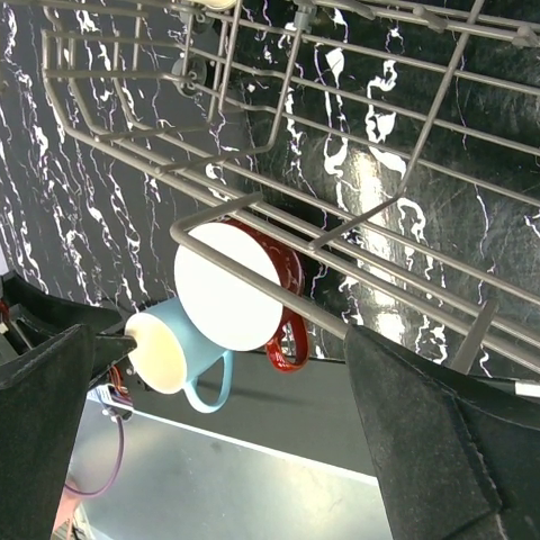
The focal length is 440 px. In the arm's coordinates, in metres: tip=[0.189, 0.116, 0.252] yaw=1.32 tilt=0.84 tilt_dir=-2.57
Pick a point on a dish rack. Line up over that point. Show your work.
Dish rack: at (203, 72)
Going straight down, the gripper lands at: (272, 302)
Offset right in the picture ≈ -0.206 m
Offset up in the picture ≈ 0.108 m
Picture right, in the arm's axes = (cos(yaw), sin(yaw)) = (cos(1.32), sin(1.32)) = (0.248, 0.969)
Picture up, in the arm's axes = (-sin(yaw), cos(yaw)) = (-0.969, 0.248)
Move = offset right × picture right + offset up × picture up = -0.206 × (0.248, 0.969) + 0.108 × (-0.969, 0.248) = (-0.156, -0.173) m
Goal = tip + move = (0.189, 0.116) + (-0.156, -0.173) = (0.033, -0.057) m
Distance to move = √((-0.156)² + (-0.173)²) = 0.233 m
Lined up to begin with (within 0.02 m)? 0.233 ≥ 0.02, so no
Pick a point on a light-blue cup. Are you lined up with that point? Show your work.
Light-blue cup: at (163, 359)
Going straight down, the gripper lands at: (272, 302)
Offset right in the picture ≈ -0.211 m
Offset up in the picture ≈ -0.160 m
Picture right, in the arm's axes = (cos(yaw), sin(yaw)) = (cos(1.32), sin(1.32)) = (0.248, 0.969)
Picture up, in the arm's axes = (-sin(yaw), cos(yaw)) = (-0.969, 0.248)
Move = offset right × picture right + offset up × picture up = -0.211 × (0.248, 0.969) + (-0.160) × (-0.969, 0.248) = (0.103, -0.244) m
Goal = tip + move = (0.189, 0.116) + (0.103, -0.244) = (0.292, -0.128) m
Distance to move = √(0.103² + (-0.244)²) = 0.265 m
Lined up (within 0.02 m)? 0.265 ≥ 0.02, so no
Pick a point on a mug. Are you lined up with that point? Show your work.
Mug: at (243, 320)
Going straight down, the gripper lands at: (272, 302)
Offset right in the picture ≈ -0.113 m
Offset up in the picture ≈ -0.089 m
Picture right, in the arm's axes = (cos(yaw), sin(yaw)) = (cos(1.32), sin(1.32)) = (0.248, 0.969)
Picture up, in the arm's axes = (-sin(yaw), cos(yaw)) = (-0.969, 0.248)
Move = offset right × picture right + offset up × picture up = -0.113 × (0.248, 0.969) + (-0.089) × (-0.969, 0.248) = (0.058, -0.132) m
Goal = tip + move = (0.189, 0.116) + (0.058, -0.132) = (0.247, -0.016) m
Distance to move = √(0.058² + (-0.132)²) = 0.144 m
Lined up (within 0.02 m)? 0.144 ≥ 0.02, so no
